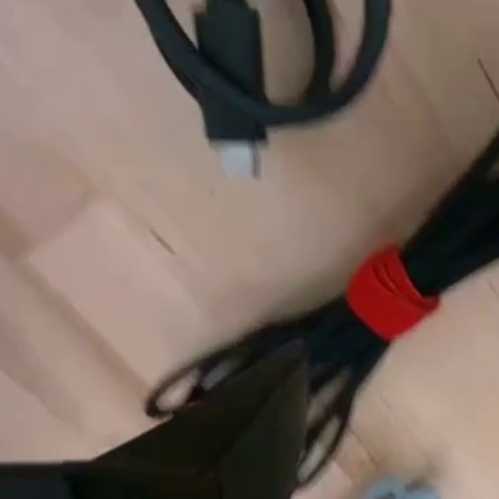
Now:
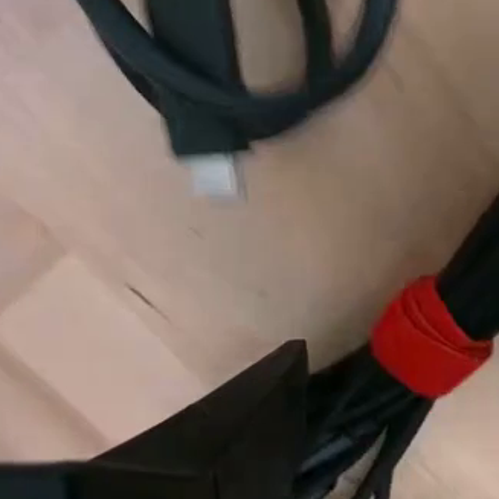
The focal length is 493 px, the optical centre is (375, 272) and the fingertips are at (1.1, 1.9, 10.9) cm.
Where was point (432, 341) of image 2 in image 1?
[394, 296]
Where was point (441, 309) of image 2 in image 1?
[403, 273]
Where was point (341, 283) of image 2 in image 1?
[326, 242]
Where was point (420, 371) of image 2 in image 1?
[383, 319]
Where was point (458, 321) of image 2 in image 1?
[414, 283]
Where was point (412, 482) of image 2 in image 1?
[371, 410]
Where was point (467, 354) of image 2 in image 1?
[420, 308]
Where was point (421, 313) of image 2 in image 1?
[388, 276]
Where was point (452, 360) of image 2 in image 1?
[408, 312]
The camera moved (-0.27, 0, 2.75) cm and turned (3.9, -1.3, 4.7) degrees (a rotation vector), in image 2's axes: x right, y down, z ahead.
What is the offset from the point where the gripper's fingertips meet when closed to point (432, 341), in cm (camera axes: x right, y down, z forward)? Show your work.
Match in image 1: (394, 296)
Lens distortion: small
With the camera's turn undone = (394, 296) rotated by (-3.9, 1.3, -4.7) degrees = (409, 328)
Parallax in x = 409 - 432 = -23 px
Pixels from centre = 409 - 375 = 34 px
Depth = (focal length · move right - pixels from centre · move ahead) / parallax = (493 · (-0.27) - 34 · 2.75) / (-23) = (-133.11 - 93.5) / (-23) = -226.61 / (-23) = 9.9 cm
Right of the camera = (x - centre x) · depth / focal length = (432 - 375) · 9.9 / 493 = 1.1 cm
Down from the camera = (y - centre y) · depth / focal length = (341 - 272) · 9.9 / 493 = 1.4 cm
From the fingertips = (right, down, depth) - fingertips = (1.1, 1.4, 9.9) - (1.1, 1.9, 10.9) = (0.0, -0.5, -1.0) cm
Between the fingers? yes
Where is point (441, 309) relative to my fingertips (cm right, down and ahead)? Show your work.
Match in image 1: (403, 273)
Lens distortion: small
With the camera's turn undone = (403, 273) rotated by (-3.9, 1.3, -4.7) degrees = (416, 304)
Parallax in x = 416 - 441 = -25 px
Pixels from centre = 416 - 375 = 41 px
Depth = (focal length · move right - pixels from centre · move ahead) / parallax = (493 · (-0.27) - 41 · 2.75) / (-25) = (-133.11 - 112.75) / (-25) = -245.86 / (-25) = 9.8 cm
Right of the camera = (x - centre x) · depth / focal length = (441 - 375) · 9.8 / 493 = 1.3 cm
Down from the camera = (y - centre y) · depth / focal length = (309 - 272) · 9.8 / 493 = 0.7 cm
From the fingertips = (right, down, depth) - fingertips = (1.3, 0.7, 9.8) - (1.1, 1.9, 10.9) = (0.2, -1.2, -1.1) cm
Between the fingers? maybe
